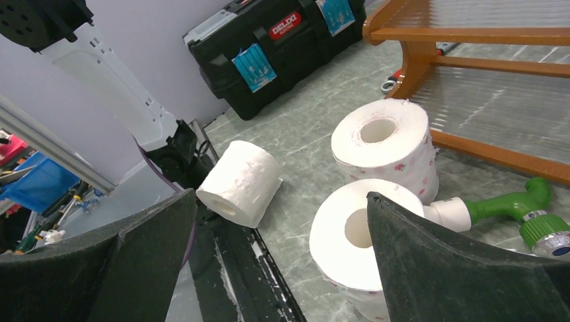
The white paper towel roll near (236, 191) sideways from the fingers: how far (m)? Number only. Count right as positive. -0.074
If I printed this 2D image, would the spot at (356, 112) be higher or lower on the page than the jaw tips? higher
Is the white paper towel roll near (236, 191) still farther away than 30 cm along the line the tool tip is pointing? no
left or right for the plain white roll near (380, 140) right
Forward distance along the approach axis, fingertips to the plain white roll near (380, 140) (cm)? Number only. 15.6
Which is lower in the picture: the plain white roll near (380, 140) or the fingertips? the fingertips
